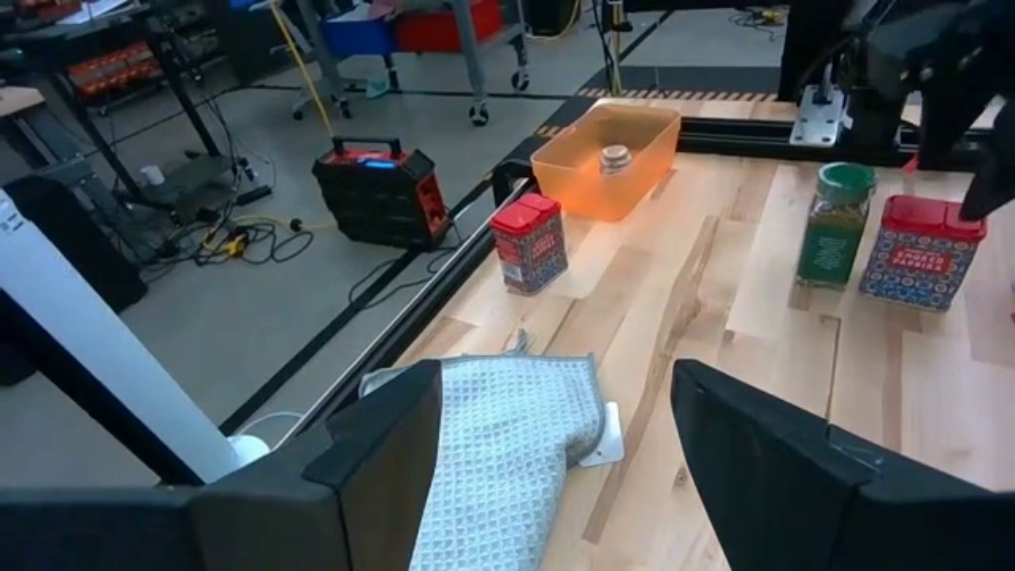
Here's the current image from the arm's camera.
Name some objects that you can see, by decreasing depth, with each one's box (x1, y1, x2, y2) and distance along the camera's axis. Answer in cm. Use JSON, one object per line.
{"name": "blue plastic bin", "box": [320, 17, 396, 56], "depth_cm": 343.7}
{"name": "metal cart", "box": [5, 3, 255, 224], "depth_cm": 259.9}
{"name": "black red power station", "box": [312, 138, 450, 251], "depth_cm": 215.5}
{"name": "small glass jar", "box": [599, 144, 631, 176], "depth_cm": 62.1}
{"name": "orange plastic bin", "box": [531, 103, 680, 222], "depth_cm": 60.9}
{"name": "red spice container", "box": [492, 194, 568, 295], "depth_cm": 50.4}
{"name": "green lid spice jar", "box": [796, 163, 877, 289], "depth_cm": 42.6}
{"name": "red spice container", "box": [860, 195, 986, 311], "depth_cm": 41.0}
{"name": "light blue cloth", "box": [411, 352, 604, 571], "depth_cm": 38.7}

